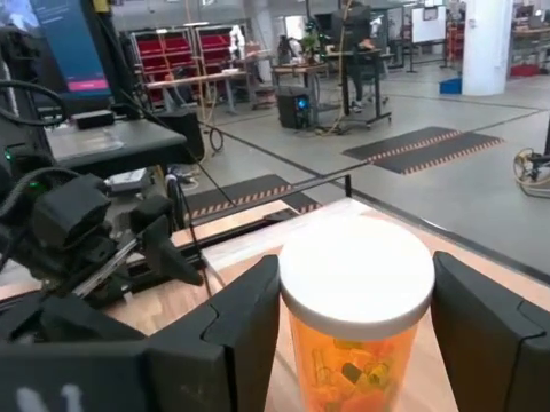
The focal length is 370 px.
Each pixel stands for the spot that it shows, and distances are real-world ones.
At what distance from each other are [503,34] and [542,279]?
4634 mm

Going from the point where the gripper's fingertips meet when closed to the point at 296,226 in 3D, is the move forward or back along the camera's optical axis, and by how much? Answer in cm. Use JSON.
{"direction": "forward", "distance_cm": 31.3}

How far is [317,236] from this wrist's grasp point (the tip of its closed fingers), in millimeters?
14

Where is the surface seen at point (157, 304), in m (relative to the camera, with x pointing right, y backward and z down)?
(-0.174, -0.575, 0.148)

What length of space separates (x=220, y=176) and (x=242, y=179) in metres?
0.29

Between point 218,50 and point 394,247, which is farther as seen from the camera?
point 218,50

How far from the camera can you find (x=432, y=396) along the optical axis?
1.167 ft

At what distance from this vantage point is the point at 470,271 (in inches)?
3.37

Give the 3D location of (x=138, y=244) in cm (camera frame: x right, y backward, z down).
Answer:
(-13.6, -38.8, 3.9)

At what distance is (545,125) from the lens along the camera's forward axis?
12.754 feet

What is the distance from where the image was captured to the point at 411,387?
37.0 cm

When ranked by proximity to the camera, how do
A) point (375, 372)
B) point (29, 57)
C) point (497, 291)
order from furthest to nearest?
point (29, 57)
point (375, 372)
point (497, 291)

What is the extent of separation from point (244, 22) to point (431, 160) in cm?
364.1

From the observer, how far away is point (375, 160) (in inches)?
143.21

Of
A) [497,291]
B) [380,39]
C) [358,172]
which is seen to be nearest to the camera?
[497,291]

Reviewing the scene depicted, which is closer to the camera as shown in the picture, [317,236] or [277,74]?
[317,236]

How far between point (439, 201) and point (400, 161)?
0.94 m

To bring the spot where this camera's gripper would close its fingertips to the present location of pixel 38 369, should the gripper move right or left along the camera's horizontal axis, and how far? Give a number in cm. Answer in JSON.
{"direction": "left", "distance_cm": 4.5}

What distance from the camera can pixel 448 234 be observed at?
221.9 centimetres

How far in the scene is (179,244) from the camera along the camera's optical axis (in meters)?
0.74

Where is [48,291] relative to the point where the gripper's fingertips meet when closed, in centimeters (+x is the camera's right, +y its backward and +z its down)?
(-19.9, -20.3, 4.8)

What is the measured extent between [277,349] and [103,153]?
2.291ft

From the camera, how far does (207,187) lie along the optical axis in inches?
142.33

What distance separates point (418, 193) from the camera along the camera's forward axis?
282.5cm

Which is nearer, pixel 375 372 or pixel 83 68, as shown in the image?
pixel 375 372

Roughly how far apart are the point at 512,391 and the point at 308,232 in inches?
2.58

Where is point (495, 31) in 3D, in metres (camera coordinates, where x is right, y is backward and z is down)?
(3.090, -4.886, -2.458)
